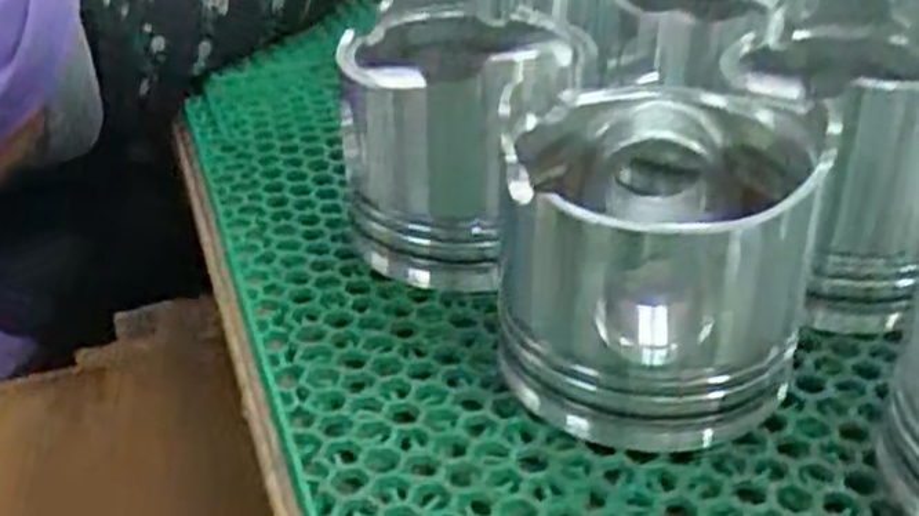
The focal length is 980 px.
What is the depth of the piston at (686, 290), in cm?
29.8
